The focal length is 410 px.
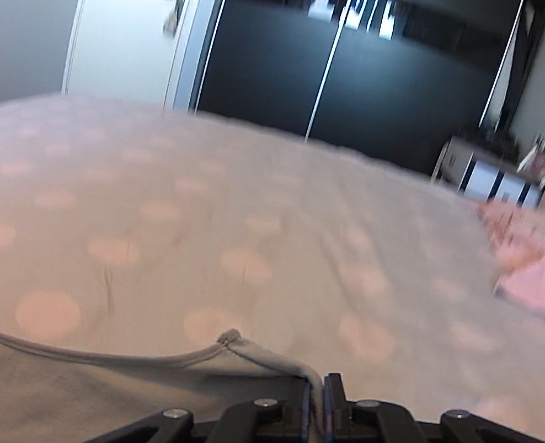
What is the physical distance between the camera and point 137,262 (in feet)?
1.582

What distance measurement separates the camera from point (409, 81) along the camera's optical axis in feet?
6.800

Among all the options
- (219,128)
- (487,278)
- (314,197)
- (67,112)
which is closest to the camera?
(487,278)

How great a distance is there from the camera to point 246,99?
2.293m

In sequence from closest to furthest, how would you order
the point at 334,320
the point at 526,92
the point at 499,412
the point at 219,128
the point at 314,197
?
the point at 499,412 → the point at 334,320 → the point at 314,197 → the point at 219,128 → the point at 526,92

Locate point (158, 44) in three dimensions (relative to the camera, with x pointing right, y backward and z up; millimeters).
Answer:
(-689, -2233, 1059)

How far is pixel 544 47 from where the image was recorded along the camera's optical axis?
1819 mm

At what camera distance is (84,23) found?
7.409ft

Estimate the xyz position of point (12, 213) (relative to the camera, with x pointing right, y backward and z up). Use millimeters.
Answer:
(-377, -516, 27)

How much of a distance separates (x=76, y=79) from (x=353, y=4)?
1.753 metres

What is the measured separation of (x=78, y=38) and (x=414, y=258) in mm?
2556

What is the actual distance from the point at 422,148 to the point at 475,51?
64.3 cm

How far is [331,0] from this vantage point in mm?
2023

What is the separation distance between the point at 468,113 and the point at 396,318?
76.10 inches

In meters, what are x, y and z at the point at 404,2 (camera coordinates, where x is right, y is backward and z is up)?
(0.660, -1.938, 1.213)

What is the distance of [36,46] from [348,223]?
2273 millimetres

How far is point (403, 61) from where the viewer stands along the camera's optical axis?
2.044 m

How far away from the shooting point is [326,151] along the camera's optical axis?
1338 millimetres

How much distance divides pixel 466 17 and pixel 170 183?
1.965 metres

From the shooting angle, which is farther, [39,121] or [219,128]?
[219,128]

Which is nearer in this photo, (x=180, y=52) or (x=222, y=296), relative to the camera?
(x=222, y=296)

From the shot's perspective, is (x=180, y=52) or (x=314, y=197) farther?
(x=180, y=52)

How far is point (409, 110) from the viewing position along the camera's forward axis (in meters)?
2.118
